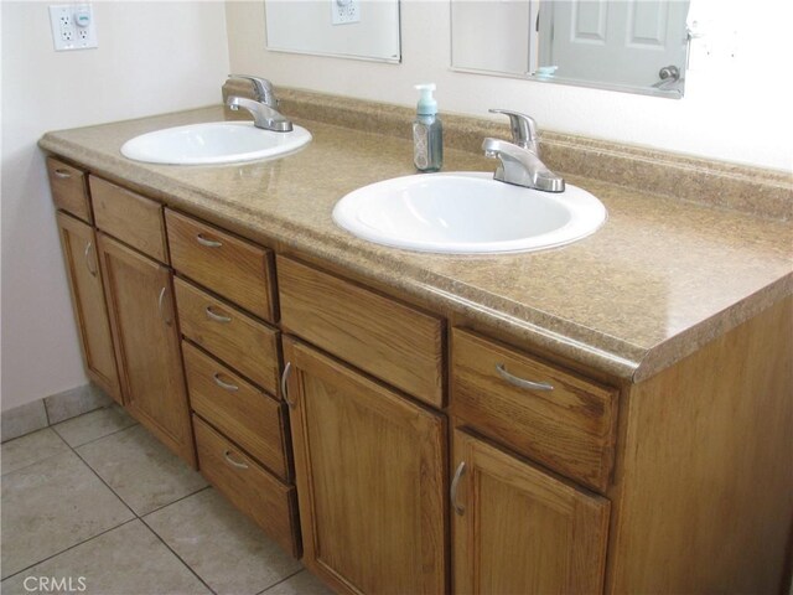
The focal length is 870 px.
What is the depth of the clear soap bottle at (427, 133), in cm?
162.9
